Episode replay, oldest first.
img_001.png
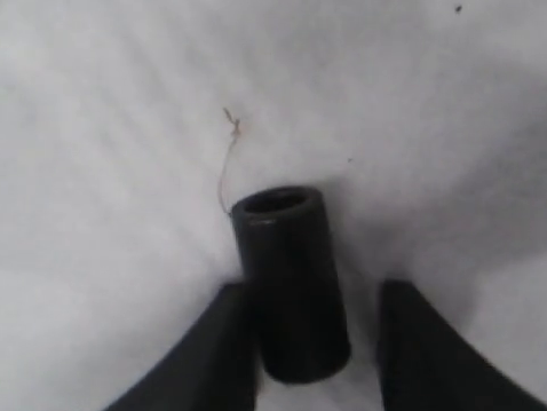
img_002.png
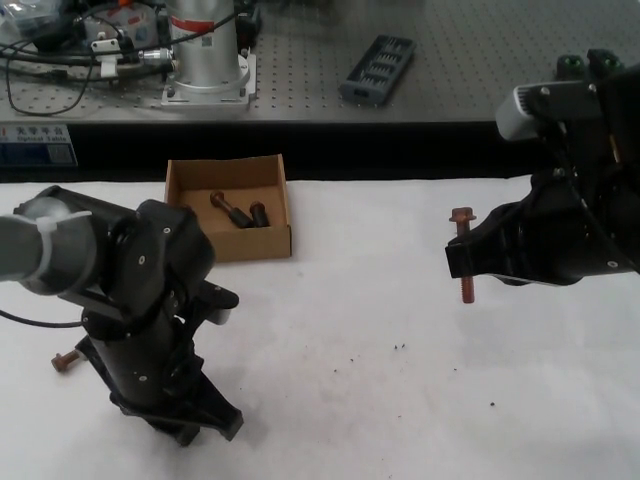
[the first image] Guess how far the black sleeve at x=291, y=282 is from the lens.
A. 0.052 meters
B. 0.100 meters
B
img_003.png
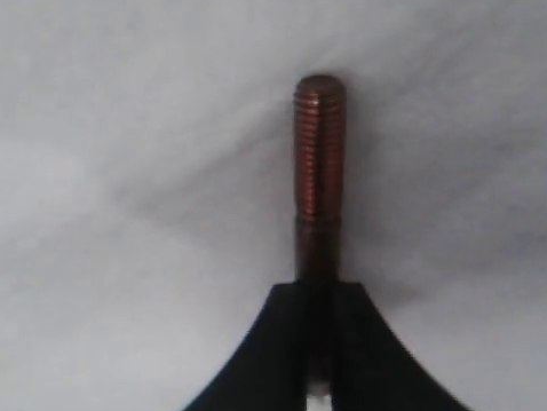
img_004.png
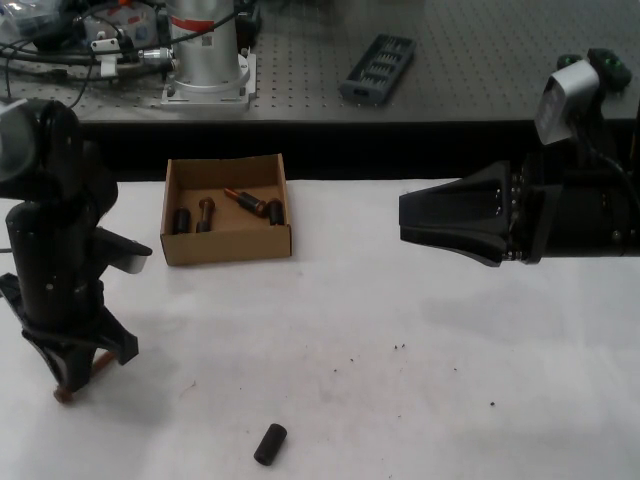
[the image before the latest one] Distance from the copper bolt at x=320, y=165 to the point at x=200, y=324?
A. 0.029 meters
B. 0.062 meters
B
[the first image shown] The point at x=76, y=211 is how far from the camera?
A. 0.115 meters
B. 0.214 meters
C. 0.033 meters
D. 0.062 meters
A
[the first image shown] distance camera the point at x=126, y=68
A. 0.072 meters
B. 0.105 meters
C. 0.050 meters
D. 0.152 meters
B
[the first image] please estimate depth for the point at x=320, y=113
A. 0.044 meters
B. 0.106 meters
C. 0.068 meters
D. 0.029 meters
B
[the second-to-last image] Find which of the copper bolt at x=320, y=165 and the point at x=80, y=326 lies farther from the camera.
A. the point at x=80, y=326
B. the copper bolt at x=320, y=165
A
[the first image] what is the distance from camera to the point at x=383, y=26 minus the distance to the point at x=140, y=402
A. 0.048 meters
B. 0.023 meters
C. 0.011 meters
B
